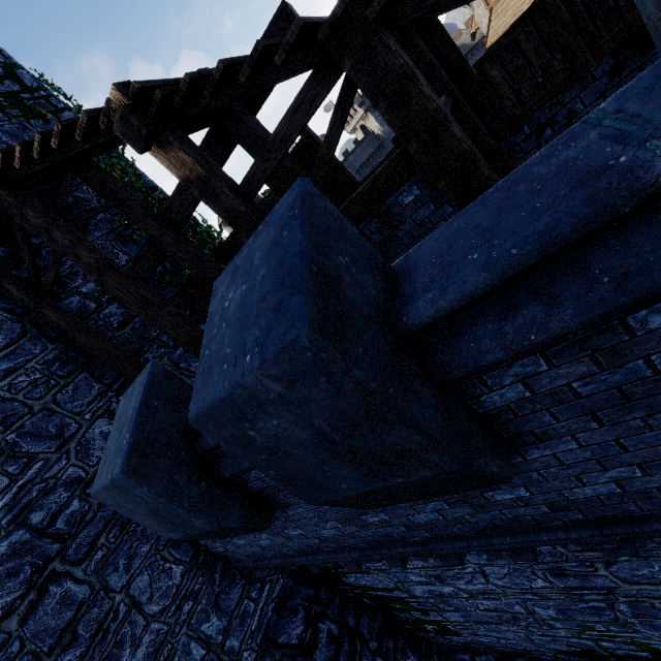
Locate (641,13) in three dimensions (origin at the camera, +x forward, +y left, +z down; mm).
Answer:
(1443, -1360, -1382)

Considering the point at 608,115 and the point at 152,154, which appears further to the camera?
the point at 152,154

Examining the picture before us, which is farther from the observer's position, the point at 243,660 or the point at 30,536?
the point at 243,660

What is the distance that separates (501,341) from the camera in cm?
179

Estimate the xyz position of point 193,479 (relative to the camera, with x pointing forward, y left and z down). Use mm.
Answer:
(3674, 1521, 1659)

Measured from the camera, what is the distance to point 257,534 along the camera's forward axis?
500cm

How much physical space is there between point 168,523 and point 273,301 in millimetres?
3552

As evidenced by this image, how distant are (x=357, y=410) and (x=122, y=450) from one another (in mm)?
3077

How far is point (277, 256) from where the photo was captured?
6.70ft

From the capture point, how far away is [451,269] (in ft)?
6.23

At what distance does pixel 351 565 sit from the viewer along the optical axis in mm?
5781

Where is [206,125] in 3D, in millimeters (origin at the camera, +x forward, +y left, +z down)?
(4223, 1590, -2619)

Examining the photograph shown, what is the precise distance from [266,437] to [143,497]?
240 cm

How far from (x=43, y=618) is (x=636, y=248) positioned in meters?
8.02

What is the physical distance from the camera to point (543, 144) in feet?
14.6

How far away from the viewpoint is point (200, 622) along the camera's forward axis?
604 centimetres

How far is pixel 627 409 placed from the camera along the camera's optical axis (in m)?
1.93

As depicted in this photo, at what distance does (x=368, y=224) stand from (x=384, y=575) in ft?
21.3

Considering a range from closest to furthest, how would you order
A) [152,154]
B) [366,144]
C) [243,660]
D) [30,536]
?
[152,154] < [30,536] < [243,660] < [366,144]

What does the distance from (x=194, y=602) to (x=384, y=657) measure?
4.74 m

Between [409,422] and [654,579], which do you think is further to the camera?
[654,579]

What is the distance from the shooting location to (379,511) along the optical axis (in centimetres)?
353

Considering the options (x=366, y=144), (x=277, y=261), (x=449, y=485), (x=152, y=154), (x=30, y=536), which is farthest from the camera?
(x=366, y=144)
